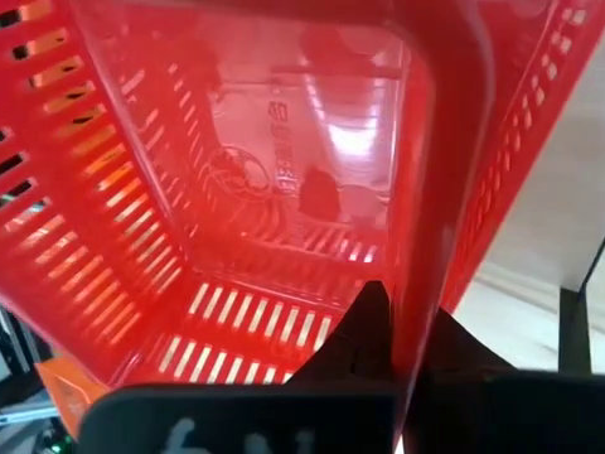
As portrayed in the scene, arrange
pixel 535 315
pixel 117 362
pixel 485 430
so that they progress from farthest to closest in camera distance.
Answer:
pixel 535 315, pixel 117 362, pixel 485 430

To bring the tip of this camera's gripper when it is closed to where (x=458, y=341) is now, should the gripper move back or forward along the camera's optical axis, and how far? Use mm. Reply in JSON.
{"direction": "back", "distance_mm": 39}

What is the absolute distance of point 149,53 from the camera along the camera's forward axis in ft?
0.514

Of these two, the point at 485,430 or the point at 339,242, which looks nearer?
the point at 485,430

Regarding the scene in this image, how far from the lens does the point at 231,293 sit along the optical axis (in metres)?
0.190

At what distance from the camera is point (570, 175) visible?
192mm

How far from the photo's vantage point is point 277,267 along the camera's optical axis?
190 millimetres

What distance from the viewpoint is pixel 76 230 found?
156 mm

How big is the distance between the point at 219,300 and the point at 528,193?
166 millimetres

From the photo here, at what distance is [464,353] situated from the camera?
0.064 meters

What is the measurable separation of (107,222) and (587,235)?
226 mm

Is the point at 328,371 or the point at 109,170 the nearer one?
the point at 328,371

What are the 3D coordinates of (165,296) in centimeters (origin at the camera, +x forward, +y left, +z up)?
(18.4, 5.9, -3.0)

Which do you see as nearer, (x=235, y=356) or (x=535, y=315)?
(x=235, y=356)

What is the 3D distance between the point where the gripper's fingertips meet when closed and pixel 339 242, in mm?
76

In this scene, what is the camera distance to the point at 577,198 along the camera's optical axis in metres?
0.194

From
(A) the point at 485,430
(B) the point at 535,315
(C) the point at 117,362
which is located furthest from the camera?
(B) the point at 535,315

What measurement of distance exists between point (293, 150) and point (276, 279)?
0.197 feet

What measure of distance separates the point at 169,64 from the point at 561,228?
20.2 centimetres

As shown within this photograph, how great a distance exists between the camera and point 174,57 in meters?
0.158

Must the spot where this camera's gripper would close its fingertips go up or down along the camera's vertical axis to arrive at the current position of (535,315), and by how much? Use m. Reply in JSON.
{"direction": "down", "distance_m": 0.034}

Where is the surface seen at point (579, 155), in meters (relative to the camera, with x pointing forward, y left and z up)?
(0.186, -0.135, 0.035)

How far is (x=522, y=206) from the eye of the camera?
211 mm

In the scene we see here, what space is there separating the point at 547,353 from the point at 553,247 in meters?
0.072

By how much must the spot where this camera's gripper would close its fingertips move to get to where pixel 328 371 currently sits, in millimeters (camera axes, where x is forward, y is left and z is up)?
(-48, 17, -2)

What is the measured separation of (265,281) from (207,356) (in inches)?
1.58

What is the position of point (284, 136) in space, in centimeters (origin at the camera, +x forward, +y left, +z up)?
(16.5, 0.7, 3.6)
